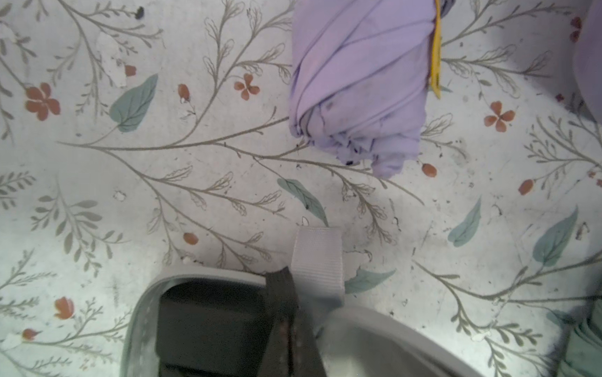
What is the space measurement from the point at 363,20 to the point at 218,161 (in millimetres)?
85

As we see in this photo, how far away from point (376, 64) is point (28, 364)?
224mm

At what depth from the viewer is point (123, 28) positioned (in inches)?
4.64

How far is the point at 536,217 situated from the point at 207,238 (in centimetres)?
16.4

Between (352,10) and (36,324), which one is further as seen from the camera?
(36,324)

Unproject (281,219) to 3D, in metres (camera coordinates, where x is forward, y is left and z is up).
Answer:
(0.120, 0.010, -0.015)

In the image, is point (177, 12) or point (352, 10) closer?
point (352, 10)

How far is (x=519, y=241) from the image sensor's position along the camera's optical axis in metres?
0.117

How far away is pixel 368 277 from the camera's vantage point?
0.392 ft

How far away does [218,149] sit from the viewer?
11.9cm

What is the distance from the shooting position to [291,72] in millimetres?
117

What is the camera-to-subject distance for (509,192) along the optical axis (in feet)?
0.382

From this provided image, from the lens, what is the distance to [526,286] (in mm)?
118

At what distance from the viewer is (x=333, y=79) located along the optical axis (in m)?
0.079

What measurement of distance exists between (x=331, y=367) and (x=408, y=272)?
58 mm

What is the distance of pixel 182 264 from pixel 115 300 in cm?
4.2

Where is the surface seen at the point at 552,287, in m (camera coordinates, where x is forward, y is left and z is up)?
(0.118, -0.124, -0.046)

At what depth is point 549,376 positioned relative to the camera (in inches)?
4.71

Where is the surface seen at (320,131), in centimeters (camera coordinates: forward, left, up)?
(8.5, -0.7, 1.9)

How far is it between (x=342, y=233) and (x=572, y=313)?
0.119 m
